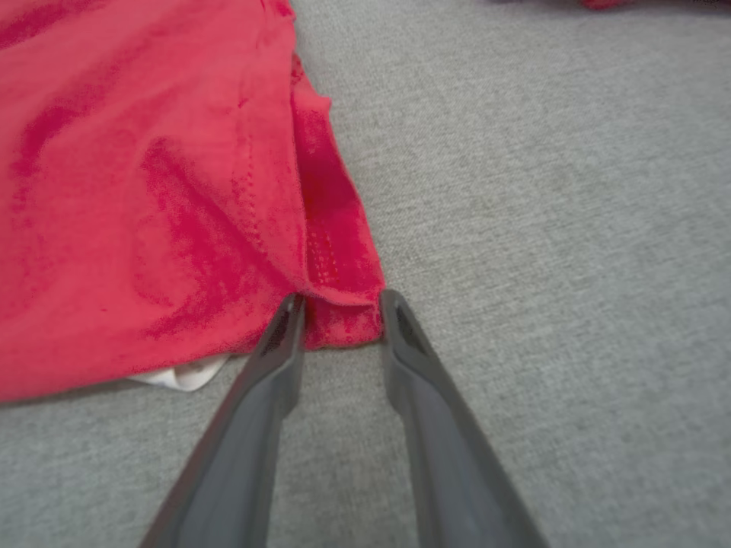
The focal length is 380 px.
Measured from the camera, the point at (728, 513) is 0.082 meters away.
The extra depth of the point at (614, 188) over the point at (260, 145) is 0.026 meters.
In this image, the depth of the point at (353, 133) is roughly 0.137 meters.
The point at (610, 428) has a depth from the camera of 0.090 meters.
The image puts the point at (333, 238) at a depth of 0.106 meters.
